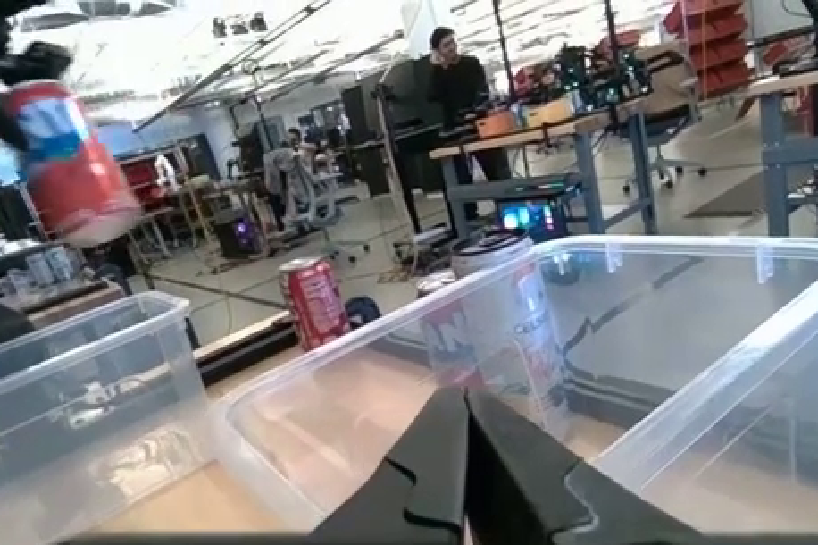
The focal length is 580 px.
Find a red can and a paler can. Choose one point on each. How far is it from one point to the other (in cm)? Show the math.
Red can: at (81, 193), depth ~ 44.5 cm
Paler can: at (509, 318), depth ~ 38.4 cm
Difference in the image plane ~ 33.6 cm
Depth difference = 44.5 - 38.4 = 6.1 cm
Straight-line distance = sqrt(difference in the image plane**2 + depth difference**2) = sqrt(33.6**2 + 6.1**2) = 34.1 cm
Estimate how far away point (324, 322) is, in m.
0.709
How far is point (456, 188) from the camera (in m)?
3.715
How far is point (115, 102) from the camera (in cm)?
519.3
